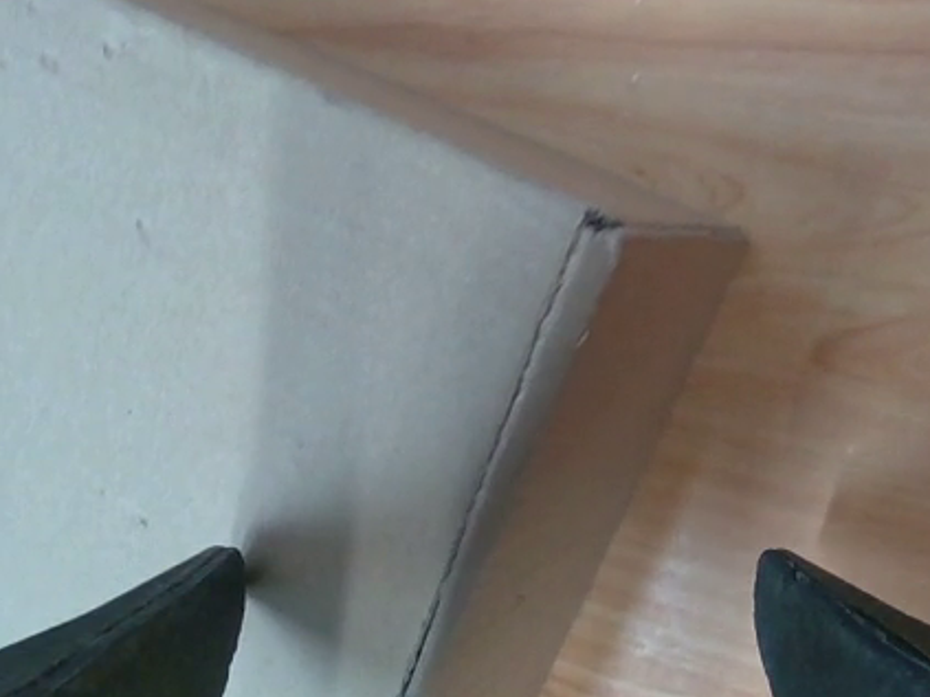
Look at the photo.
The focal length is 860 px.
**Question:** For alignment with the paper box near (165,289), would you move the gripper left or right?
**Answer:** left

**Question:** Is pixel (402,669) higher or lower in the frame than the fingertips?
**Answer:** lower

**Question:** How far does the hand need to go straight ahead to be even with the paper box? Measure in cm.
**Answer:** roughly 3.5 centimeters

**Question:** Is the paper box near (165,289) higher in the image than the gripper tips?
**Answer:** yes

